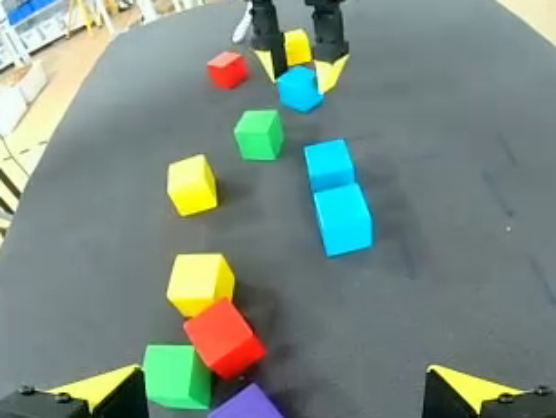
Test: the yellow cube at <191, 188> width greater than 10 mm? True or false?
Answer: true
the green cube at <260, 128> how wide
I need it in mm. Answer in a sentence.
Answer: To fit around the green cube at <260, 128>, the fingers should spread 38 mm.
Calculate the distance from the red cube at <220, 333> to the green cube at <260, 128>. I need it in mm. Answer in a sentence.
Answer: The real-world distance between the red cube at <220, 333> and the green cube at <260, 128> is approximately 169 mm.
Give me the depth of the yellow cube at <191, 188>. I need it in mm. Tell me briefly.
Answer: The depth of the yellow cube at <191, 188> is 272 mm.
